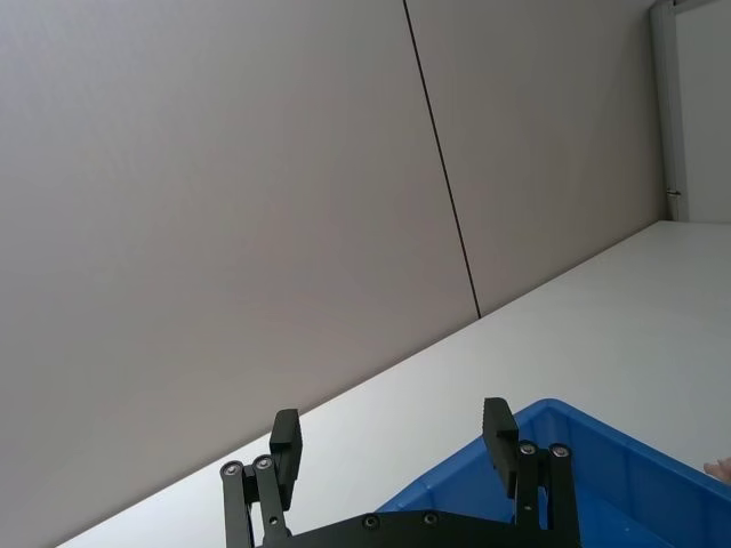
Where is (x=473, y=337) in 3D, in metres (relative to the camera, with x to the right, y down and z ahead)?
(0.141, 0.093, 0.600)

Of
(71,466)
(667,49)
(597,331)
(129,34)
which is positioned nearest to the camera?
(129,34)

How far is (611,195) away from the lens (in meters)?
0.739

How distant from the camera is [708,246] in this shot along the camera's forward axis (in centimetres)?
66.8

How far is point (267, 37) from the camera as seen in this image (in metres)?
0.474

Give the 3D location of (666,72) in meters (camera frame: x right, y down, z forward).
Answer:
(0.458, -0.298, 0.682)

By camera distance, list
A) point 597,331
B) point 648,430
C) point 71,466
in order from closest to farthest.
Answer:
point 648,430
point 71,466
point 597,331

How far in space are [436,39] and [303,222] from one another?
28.4 cm

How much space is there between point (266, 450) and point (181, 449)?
0.094 meters

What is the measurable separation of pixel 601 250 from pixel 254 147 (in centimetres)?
59.3

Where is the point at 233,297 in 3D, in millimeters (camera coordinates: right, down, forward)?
(-148, 33, 497)

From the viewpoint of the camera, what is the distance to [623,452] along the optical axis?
0.290 meters

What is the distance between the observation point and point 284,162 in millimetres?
502

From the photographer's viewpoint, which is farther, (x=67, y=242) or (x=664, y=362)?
(x=664, y=362)

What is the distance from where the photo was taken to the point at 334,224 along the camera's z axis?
540 millimetres

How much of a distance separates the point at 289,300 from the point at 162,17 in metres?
0.315

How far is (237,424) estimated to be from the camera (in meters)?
0.520

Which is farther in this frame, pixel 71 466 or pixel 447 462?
pixel 71 466

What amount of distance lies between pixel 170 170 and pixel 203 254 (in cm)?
9.0

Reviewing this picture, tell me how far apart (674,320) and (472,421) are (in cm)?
27.8

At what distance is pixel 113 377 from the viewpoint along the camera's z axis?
1.484 ft

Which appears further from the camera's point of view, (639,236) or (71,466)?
(639,236)

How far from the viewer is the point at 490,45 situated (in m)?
0.590
